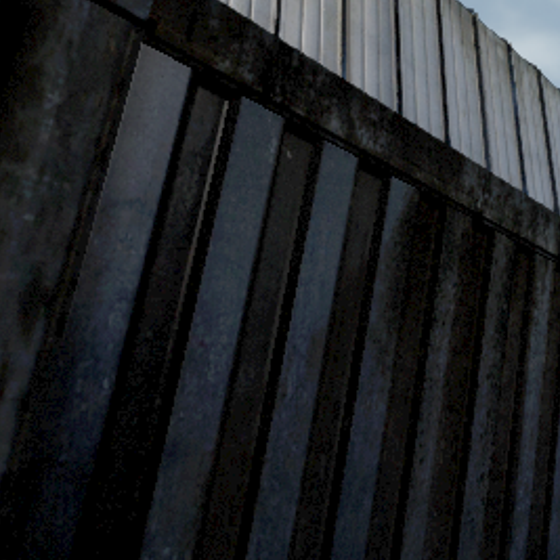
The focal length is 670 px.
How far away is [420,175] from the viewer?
7.05 ft

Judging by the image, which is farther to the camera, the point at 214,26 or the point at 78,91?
the point at 214,26

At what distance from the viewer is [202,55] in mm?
1629

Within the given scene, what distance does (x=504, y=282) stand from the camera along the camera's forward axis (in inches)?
97.4

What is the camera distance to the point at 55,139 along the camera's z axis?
1.36 m

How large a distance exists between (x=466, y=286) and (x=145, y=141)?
4.30 feet

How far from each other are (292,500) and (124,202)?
897mm

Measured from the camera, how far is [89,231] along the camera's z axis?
141 cm

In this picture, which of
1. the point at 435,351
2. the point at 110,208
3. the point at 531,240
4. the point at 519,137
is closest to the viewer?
the point at 110,208

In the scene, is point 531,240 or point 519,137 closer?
point 531,240

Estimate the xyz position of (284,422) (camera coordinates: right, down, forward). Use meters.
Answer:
(0.02, 0.37, 1.80)

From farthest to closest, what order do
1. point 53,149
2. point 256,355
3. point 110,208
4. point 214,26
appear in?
1. point 256,355
2. point 214,26
3. point 110,208
4. point 53,149

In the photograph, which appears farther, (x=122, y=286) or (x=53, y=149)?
(x=122, y=286)

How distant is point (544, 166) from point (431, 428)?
15.0 metres

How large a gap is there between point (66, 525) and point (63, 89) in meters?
0.89

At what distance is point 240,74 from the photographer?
170 cm

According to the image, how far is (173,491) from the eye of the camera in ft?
5.23

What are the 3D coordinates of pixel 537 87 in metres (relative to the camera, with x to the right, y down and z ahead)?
(6.65, -4.99, 16.58)

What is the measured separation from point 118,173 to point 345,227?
711mm

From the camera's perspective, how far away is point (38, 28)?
1.34 metres

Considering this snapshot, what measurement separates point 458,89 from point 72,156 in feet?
44.3

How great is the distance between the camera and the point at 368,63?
38.2 feet

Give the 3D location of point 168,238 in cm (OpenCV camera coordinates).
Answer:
(-26, -10, 161)
